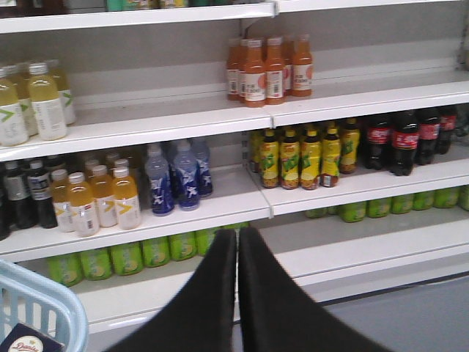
Input: Direction in the image for moving the basket located at <34, 301> to the orange drink bottle located at <302, 60>? Pick up or down.
(a) down
(b) up
Output: (b)
Input: From the camera's view, to reach the basket located at <34, 301>, which way must the orange drink bottle located at <302, 60> travel horizontally?
(a) left
(b) right
Output: (a)
Input: Against the basket located at <34, 301>, is the orange drink bottle located at <302, 60> nearer to or farther from the camera? Pick closer or farther.
(a) farther
(b) closer
Output: (a)
Input: Is the orange drink bottle located at <302, 60> under 10 centimetres across?
(a) No
(b) Yes
Output: (b)
